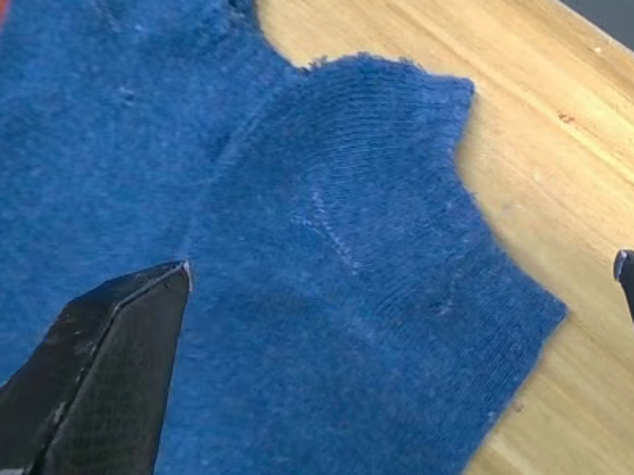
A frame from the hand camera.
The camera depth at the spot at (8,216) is 16.0 centimetres.
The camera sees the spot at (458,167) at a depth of 15.3 centimetres.
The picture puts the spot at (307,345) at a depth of 14.4 centimetres.
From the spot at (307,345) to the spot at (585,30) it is 10.7 centimetres.
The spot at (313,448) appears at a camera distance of 14.3 centimetres.
